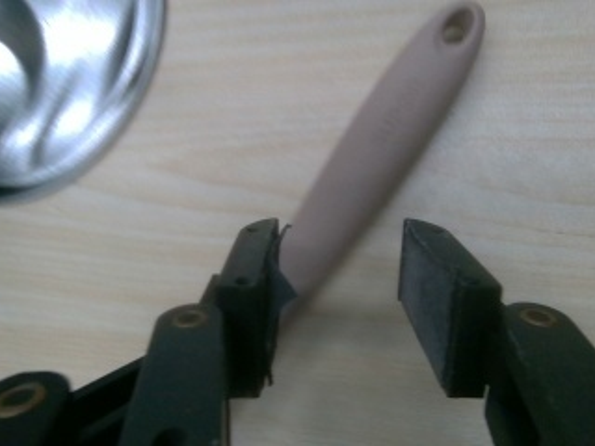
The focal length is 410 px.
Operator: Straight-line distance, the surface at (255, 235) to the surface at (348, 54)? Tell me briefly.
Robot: Around 82 mm.
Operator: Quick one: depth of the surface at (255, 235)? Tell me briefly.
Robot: 98 mm from the camera.
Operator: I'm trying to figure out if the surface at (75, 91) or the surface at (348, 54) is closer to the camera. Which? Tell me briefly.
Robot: The surface at (348, 54), by the look of it.
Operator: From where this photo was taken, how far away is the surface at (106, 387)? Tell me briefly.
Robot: 64 mm from the camera.
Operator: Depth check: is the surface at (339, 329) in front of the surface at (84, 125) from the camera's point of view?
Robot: yes
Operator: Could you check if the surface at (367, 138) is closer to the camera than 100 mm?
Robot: no
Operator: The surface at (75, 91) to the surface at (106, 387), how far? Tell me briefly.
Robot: Roughly 142 mm.
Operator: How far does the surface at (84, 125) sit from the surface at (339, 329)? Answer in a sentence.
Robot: I'd say 129 mm.
